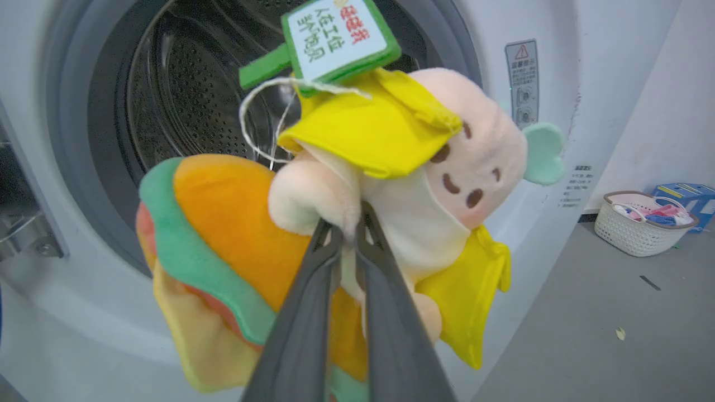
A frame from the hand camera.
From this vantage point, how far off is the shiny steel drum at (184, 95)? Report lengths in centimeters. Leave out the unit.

51.8

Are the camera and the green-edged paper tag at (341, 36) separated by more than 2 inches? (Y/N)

Y

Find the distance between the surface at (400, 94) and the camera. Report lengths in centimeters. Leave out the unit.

8.5

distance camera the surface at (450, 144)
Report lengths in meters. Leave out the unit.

0.097

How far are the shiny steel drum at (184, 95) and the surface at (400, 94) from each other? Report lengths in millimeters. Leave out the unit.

574

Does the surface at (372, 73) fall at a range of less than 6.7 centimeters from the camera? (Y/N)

N

